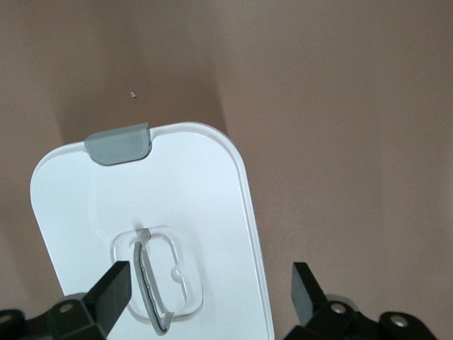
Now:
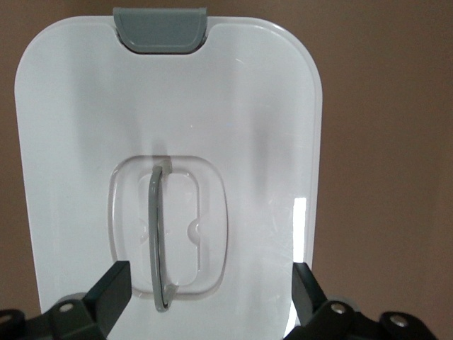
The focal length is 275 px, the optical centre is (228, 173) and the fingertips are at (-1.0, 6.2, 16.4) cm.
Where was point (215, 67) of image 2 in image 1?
[163, 164]
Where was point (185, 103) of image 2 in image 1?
[148, 191]
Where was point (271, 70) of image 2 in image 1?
[202, 158]
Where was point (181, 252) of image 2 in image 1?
[170, 290]
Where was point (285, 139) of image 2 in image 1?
[223, 204]
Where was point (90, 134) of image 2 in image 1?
[88, 224]
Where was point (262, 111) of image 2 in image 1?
[202, 188]
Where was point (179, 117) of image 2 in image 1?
[146, 202]
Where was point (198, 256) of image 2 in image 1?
[183, 290]
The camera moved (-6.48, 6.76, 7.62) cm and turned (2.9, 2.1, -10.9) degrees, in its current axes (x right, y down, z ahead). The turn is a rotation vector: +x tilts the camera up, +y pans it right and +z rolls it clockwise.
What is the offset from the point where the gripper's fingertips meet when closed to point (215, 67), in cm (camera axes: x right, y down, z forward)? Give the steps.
Match in image 1: (163, 164)
Lens distortion: small
Without the rotation = (163, 164) rotated by (-2.9, -2.1, 10.9) degrees = (154, 165)
Disparity in y = 165 − 67 = 98 px
Pixels from centre = 165 − 173 = -8 px
Depth = (focal length × move down − pixels from centre × move ahead) / disparity = (275 × 6.76 − (-8) × 7.62) / 98 = (1859 − (-60.96)) / 98 = 1919.96 / 98 = 19.6 cm
Right of the camera = (x − centre x) × depth / focal length = (215 − 228) × 19.6 / 275 = -0.9 cm
Down from the camera = (y − centre y) × depth / focal length = (67 − 173) × 19.6 / 275 = -7.6 cm
From the fingertips = (right, down, depth) − fingertips = (-0.9, -7.6, 19.6) − (-1.0, 6.2, 16.4) = (0.1, -13.8, 3.2) cm
If I closed now, would that point be between the fingertips? no
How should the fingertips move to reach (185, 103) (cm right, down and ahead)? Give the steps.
Match in image 1: (148, 191)
Lens distortion: small
Without the rotation = (148, 191) rotated by (-2.9, -2.1, 10.9) degrees = (133, 189)
Disparity in y = 189 − 103 = 86 px
Pixels from centre = 189 − 173 = 16 px
Depth = (focal length × move down − pixels from centre × move ahead) / disparity = (275 × 6.76 − 16 × 7.62) / 86 = (1859 − 121.92) / 86 = 1737.08 / 86 = 20.2 cm
Right of the camera = (x − centre x) × depth / focal length = (185 − 228) × 20.2 / 275 = -3.2 cm
Down from the camera = (y − centre y) × depth / focal length = (103 − 173) × 20.2 / 275 = -5.1 cm
From the fingertips = (right, down, depth) − fingertips = (-3.2, -5.1, 20.2) − (-1.0, 6.2, 16.4) = (-2.2, -11.3, 3.8) cm
If I closed now, would that point be between the fingertips? no
